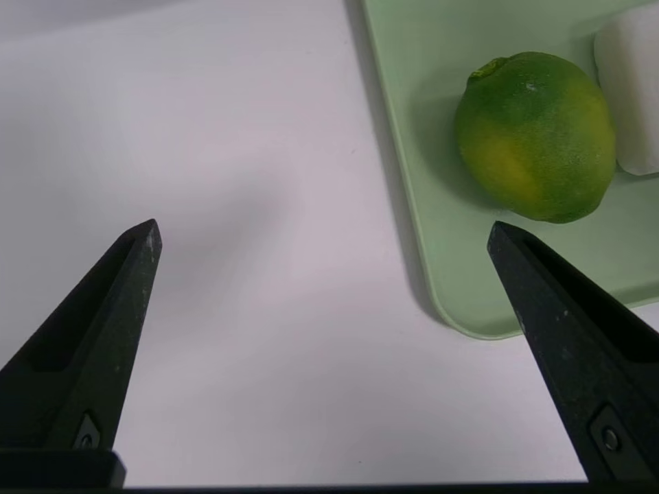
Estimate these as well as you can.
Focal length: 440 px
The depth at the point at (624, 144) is 251 millimetres.
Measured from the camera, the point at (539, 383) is 262 millimetres away.
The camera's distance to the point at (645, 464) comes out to 74 millimetres.
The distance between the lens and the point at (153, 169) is 244 millimetres.
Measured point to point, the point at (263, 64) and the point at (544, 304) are 208 millimetres apart.
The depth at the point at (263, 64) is 250 millimetres.
